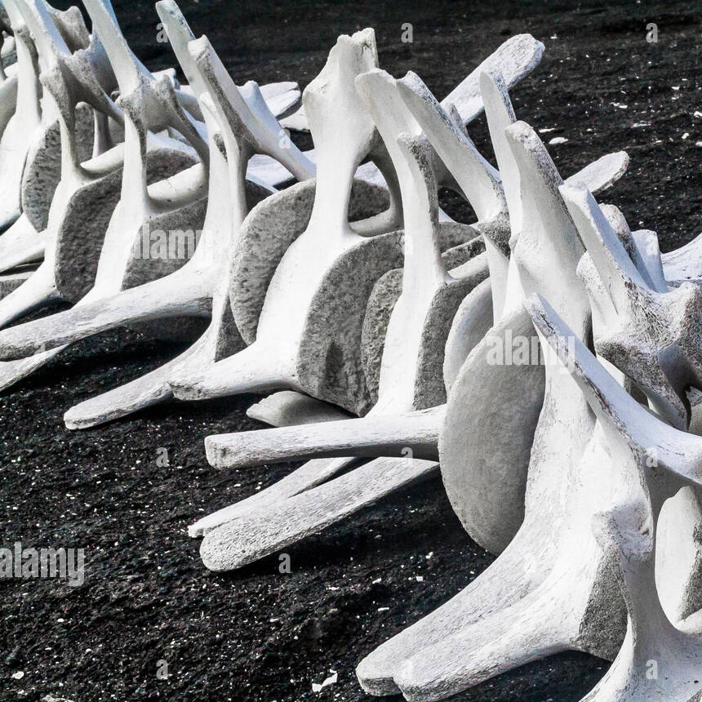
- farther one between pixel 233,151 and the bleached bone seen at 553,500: pixel 233,151
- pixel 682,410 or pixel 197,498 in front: pixel 682,410
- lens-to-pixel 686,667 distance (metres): 2.46
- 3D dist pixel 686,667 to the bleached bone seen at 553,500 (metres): 0.40
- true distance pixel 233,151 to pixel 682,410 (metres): 1.39
